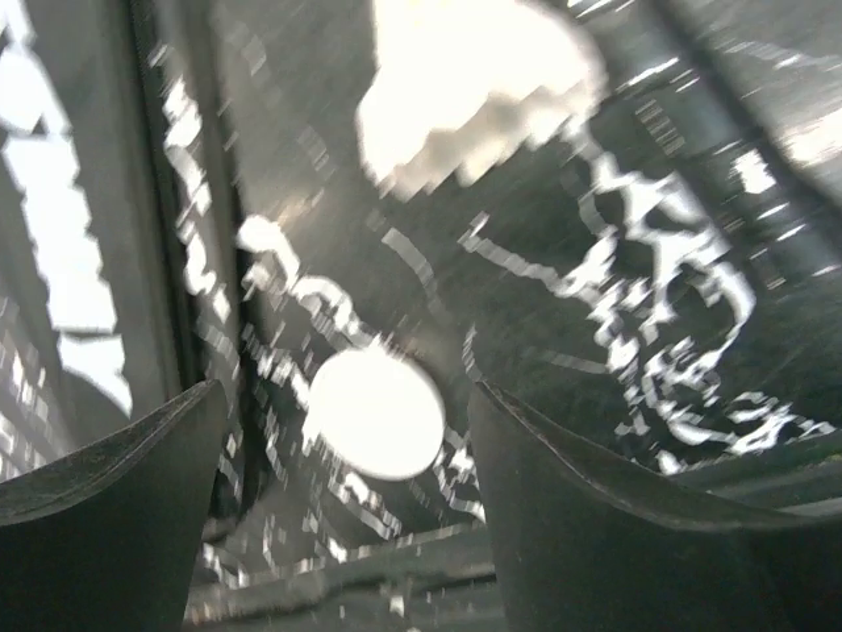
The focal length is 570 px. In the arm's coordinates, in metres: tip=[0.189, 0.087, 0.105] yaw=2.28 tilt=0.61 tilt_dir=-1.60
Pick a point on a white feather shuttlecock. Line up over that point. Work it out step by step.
White feather shuttlecock: pixel (492, 73)
Going straight down, the gripper lands at: (456, 277)
Offset right in the image ≈ 0.006 m
Offset up in the image ≈ 0.074 m
Image right, in the arm's axes = (cos(yaw), sin(yaw)) = (cos(2.28), sin(2.28)) = (-0.651, 0.759)
Image up, in the arm's axes = (-sin(yaw), cos(yaw)) = (-0.759, -0.651)
Move = offset right × image right + offset up × image up = 0.006 × (-0.651, 0.759) + 0.074 × (-0.759, -0.651) = (-0.060, -0.044) m
New position = tip + move = (0.189, 0.087) + (-0.060, -0.044) = (0.129, 0.043) m
Distance to move = √((-0.060)² + (-0.044)²) = 0.074 m
Lined up before moving (within 0.02 m)? 0.074 ≥ 0.02, so no
